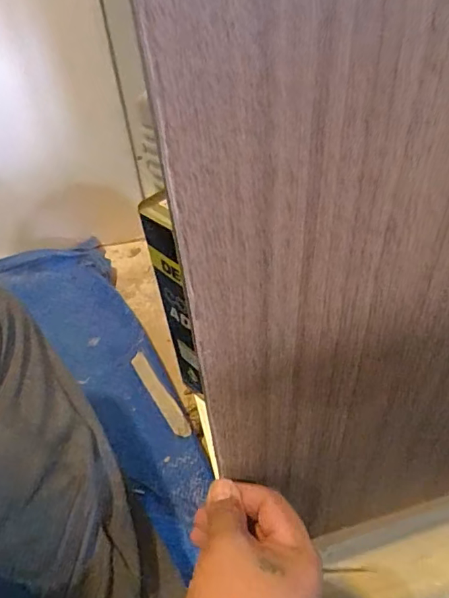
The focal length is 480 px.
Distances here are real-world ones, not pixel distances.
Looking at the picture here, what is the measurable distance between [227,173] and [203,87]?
3.3cm

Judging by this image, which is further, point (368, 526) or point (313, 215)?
point (368, 526)

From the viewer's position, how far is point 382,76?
0.541 feet

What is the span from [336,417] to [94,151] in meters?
0.691

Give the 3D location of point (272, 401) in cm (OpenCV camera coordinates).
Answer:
(2.9, 6.1, 29.0)

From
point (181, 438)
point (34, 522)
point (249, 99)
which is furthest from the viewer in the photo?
point (181, 438)

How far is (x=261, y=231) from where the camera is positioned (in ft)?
0.651

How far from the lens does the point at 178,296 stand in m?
0.436

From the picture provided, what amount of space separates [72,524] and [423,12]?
413 mm

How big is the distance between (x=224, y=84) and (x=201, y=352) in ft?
0.419

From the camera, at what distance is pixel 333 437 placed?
1.095ft

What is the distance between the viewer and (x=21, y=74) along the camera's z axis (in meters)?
0.752

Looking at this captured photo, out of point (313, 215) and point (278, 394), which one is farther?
point (278, 394)

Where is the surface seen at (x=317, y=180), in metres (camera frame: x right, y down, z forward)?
(0.037, -0.046, 0.187)

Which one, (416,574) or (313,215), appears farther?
(416,574)

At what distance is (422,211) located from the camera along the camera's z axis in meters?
0.215

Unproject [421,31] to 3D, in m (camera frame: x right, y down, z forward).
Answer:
(0.067, -0.091, 0.160)

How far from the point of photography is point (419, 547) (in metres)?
0.527

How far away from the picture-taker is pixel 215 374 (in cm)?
25.3

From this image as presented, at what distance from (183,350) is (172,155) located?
351 millimetres

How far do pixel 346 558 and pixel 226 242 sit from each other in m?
0.463

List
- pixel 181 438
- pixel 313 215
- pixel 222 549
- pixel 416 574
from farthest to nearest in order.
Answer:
pixel 181 438 → pixel 416 574 → pixel 222 549 → pixel 313 215

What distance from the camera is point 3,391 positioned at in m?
0.415
